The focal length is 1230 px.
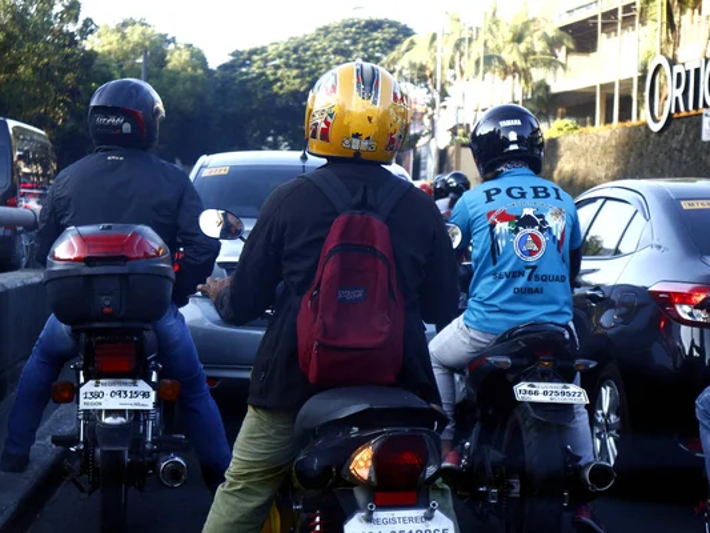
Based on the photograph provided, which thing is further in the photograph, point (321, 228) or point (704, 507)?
point (704, 507)

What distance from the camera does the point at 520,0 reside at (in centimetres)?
6817

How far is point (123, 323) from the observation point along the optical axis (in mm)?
4229

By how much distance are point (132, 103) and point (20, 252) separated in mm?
11717

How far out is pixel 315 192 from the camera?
330cm

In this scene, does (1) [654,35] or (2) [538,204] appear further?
(1) [654,35]

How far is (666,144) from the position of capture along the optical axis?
34069 mm

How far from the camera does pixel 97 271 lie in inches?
163

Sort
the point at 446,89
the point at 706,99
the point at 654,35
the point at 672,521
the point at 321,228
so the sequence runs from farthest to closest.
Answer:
1. the point at 446,89
2. the point at 654,35
3. the point at 706,99
4. the point at 672,521
5. the point at 321,228

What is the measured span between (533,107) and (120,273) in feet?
188

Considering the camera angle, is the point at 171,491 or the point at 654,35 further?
the point at 654,35

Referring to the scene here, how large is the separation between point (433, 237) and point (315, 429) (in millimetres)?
666

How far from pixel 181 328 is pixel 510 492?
1.44m

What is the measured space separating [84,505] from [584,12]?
5243cm

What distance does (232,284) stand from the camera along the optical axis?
11.3 feet

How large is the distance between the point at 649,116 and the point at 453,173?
2433 centimetres

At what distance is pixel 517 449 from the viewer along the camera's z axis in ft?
14.3

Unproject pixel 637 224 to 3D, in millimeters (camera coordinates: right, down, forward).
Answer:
(1448, -215, 6329)

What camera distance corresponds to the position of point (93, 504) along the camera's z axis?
5.58 m

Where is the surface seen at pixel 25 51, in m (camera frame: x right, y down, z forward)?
(-10.06, -6.58, 37.54)

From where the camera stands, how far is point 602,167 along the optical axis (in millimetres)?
39938

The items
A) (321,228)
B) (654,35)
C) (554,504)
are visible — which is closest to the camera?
(321,228)

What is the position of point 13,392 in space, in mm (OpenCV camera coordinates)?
(-2068, 763, 7442)
